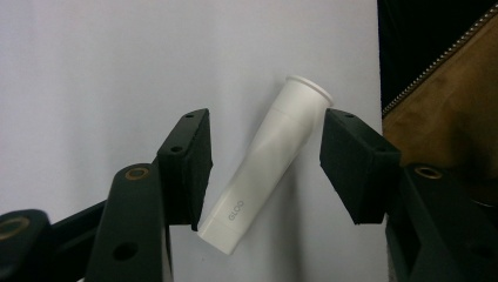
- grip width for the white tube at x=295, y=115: 2.0 cm
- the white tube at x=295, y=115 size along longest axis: 9.2 cm
